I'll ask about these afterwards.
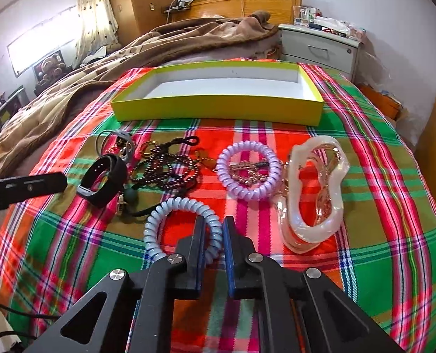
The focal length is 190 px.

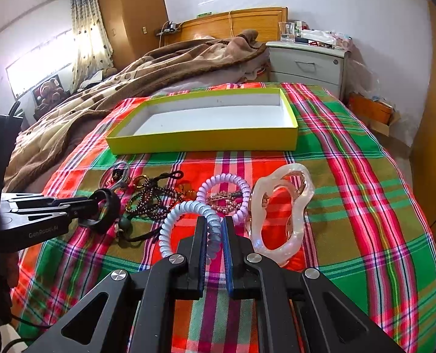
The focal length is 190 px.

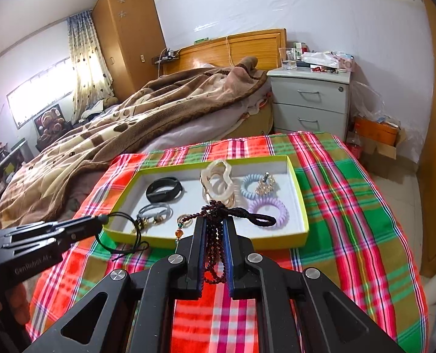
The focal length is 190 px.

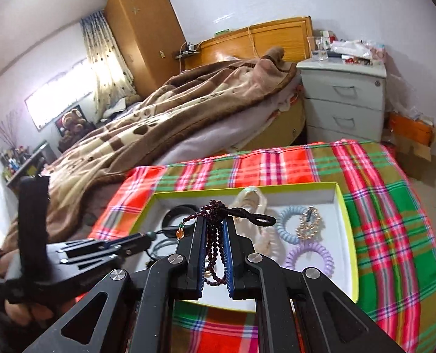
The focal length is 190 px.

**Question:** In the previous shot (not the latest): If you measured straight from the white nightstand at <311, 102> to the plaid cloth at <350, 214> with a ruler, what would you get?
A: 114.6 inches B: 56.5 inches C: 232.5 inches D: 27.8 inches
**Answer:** D

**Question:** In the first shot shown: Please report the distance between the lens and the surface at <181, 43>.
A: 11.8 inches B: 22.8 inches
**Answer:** B

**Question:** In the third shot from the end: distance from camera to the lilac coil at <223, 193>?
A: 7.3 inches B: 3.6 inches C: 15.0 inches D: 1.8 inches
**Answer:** A

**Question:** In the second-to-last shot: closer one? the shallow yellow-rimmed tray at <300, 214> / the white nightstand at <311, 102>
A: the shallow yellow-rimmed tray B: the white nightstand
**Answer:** A

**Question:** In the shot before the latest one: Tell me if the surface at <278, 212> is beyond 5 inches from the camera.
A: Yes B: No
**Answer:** A

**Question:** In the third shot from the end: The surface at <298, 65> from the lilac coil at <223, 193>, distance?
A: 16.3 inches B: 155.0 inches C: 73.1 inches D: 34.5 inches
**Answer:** D

